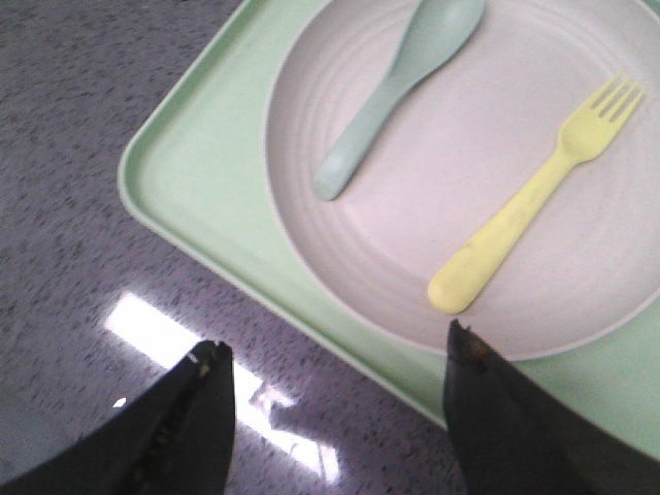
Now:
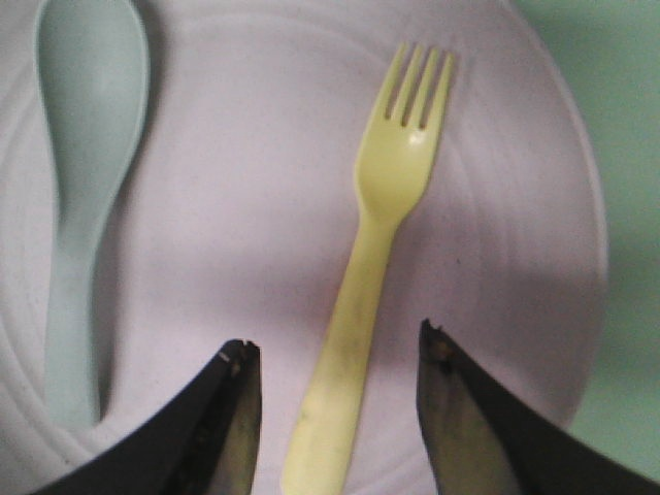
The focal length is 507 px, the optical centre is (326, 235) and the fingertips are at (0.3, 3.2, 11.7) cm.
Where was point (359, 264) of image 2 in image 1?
[545, 172]
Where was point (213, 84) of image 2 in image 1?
[496, 55]
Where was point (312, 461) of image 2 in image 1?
[460, 276]
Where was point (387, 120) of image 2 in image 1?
[591, 109]
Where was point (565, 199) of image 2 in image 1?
out of view
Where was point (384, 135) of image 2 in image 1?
[588, 114]
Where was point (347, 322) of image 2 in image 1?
[523, 199]
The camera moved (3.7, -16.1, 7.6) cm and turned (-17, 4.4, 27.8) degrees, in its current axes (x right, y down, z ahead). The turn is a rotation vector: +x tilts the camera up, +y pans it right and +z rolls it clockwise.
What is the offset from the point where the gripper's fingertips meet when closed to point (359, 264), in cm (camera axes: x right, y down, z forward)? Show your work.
In image 1: (545, 172)
Lens distortion: small
Corrected for the turn = (545, 172) rotated by (17, -4.4, -27.8) degrees = (427, -80)
Parallax in y = -80 - 264 = -344 px
Pixels from centre = -80 - 235 = -315 px
Depth = (focal length * move down - pixels from centre * move ahead) / parallax = (507 * (-16.1) - (-315) * 7.6) / (-344) = (-8162.7 - (-2394)) / (-344) = -5768.7 / (-344) = 16.8 cm
Right of the camera = (x - centre x) * depth / focal length = (359 - 326) * 16.8 / 507 = 1.1 cm
Down from the camera = (y - centre y) * depth / focal length = (264 - 235) * 16.8 / 507 = 1.0 cm
From the fingertips = (right, down, depth) - fingertips = (1.1, 1.0, 16.8) - (0.3, 3.2, 11.7) = (0.8, -2.2, 5.1) cm
If I closed now, would that point be between the fingertips? no
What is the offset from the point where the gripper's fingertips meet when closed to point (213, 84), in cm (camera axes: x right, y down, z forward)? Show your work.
In image 1: (496, 55)
Lens distortion: small
Corrected for the turn = (496, 55) rotated by (17, -4.4, -27.8) degrees = (323, -195)
Parallax in y = -195 - 84 = -279 px
Pixels from centre = -195 - 235 = -430 px
Depth = (focal length * move down - pixels from centre * move ahead) / parallax = (507 * (-16.1) - (-430) * 7.6) / (-279) = (-8162.7 - (-3268)) / (-279) = -4894.7 / (-279) = 17.5 cm
Right of the camera = (x - centre x) * depth / focal length = (213 - 326) * 17.5 / 507 = -3.9 cm
Down from the camera = (y - centre y) * depth / focal length = (84 - 235) * 17.5 / 507 = -5.2 cm
From the fingertips = (right, down, depth) - fingertips = (-3.9, -5.2, 17.5) - (0.3, 3.2, 11.7) = (-4.2, -8.4, 5.8) cm
If I closed now, would that point be between the fingertips? no
